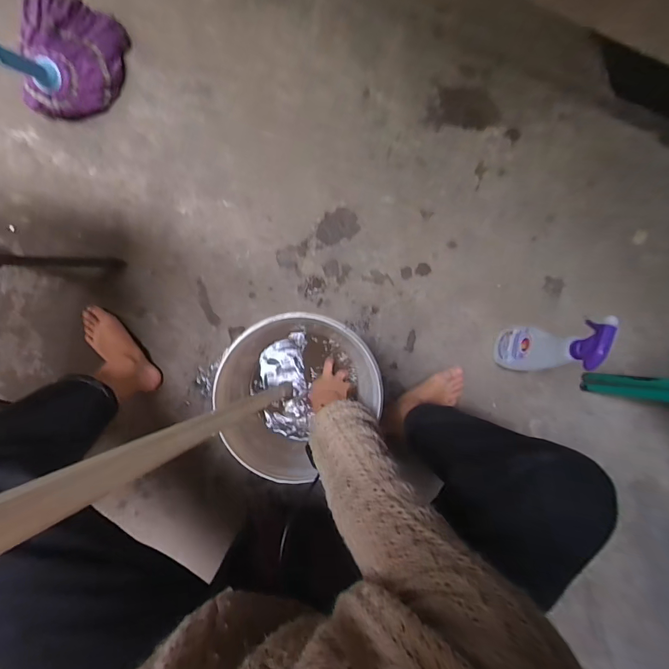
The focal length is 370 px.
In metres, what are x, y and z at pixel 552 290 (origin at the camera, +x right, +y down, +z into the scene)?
(0.494, -0.100, 0.827)

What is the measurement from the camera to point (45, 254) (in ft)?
2.666

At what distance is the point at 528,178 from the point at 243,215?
0.656m

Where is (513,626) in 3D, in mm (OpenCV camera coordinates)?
(107, 175, 218)

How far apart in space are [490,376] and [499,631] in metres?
0.693

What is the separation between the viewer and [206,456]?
80.7 centimetres

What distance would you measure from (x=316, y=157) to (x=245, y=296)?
0.354m

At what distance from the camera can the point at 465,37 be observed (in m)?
0.831

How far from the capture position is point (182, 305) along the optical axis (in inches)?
32.14

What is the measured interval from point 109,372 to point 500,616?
0.716 meters

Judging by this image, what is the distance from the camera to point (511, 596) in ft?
0.776

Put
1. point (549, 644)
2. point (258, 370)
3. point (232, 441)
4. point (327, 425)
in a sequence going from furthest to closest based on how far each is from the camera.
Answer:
point (258, 370) → point (232, 441) → point (327, 425) → point (549, 644)

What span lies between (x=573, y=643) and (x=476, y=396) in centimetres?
61.6

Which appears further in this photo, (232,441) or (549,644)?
(232,441)

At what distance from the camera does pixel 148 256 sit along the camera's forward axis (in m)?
0.815

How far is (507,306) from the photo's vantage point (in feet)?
2.519

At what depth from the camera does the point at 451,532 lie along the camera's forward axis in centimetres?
31.5

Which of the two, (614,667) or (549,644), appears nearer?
(549,644)

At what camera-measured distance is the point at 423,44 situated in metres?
0.835

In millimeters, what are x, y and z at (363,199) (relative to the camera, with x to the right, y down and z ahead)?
(66, -308, 832)

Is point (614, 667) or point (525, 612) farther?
point (614, 667)

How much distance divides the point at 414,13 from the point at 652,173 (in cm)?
62.2

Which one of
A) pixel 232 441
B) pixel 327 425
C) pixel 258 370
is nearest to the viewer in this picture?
pixel 327 425
